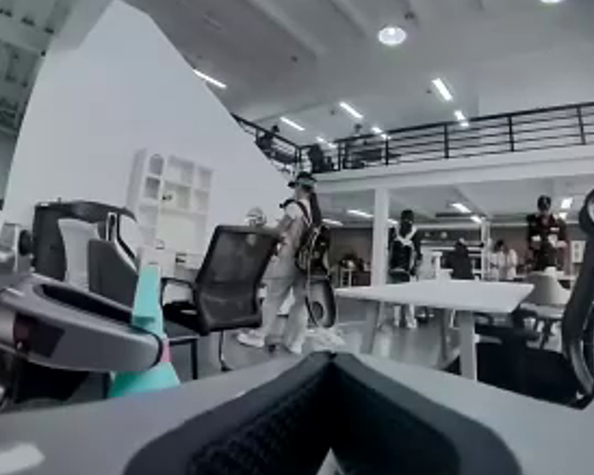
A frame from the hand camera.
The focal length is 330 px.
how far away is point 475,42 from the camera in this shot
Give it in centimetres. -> 532.5 centimetres
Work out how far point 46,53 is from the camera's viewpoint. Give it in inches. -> 92.4 inches
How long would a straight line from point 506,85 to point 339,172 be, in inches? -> 156.6 inches
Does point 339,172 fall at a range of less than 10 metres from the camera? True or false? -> True
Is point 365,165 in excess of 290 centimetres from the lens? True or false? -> True
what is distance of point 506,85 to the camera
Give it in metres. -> 5.090 metres
